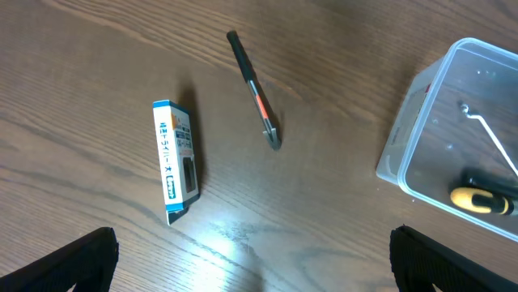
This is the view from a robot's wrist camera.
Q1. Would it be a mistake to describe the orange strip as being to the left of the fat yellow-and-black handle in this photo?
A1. no

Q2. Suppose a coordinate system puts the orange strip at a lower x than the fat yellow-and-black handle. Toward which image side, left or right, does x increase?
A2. right

